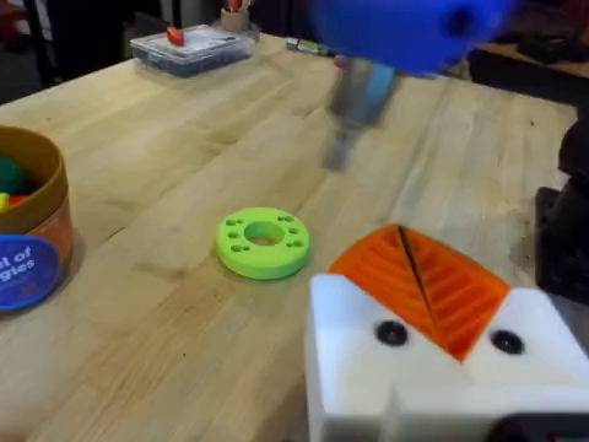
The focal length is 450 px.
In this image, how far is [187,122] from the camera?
0.631 meters

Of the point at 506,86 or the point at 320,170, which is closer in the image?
the point at 320,170

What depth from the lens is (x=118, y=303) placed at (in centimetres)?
35.4

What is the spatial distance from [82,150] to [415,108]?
52.6cm

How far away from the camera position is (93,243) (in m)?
0.408

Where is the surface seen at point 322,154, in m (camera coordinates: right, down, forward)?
(0.037, -0.089, 0.598)

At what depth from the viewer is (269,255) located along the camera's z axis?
0.393m

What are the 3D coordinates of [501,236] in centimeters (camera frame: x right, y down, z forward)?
(22.6, 1.7, 49.1)

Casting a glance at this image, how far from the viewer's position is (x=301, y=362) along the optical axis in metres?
0.329

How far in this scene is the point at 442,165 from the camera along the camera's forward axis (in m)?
0.610

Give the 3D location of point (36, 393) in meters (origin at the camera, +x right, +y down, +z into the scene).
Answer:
(-0.168, 0.112, 0.288)

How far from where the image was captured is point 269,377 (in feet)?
1.039

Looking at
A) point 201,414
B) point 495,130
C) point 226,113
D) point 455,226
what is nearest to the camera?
point 201,414

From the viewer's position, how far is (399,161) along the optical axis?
60.6cm

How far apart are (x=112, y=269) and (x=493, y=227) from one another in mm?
400

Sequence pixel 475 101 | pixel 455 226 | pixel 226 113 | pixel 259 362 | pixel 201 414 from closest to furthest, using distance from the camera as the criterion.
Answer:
pixel 201 414
pixel 259 362
pixel 455 226
pixel 226 113
pixel 475 101

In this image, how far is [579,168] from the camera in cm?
40.0

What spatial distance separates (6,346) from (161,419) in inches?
5.00

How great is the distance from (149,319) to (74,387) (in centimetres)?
7.0

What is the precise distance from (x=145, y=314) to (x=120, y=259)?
0.071m

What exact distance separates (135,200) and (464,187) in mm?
396

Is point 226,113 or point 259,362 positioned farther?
point 226,113

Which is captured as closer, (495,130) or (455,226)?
(455,226)
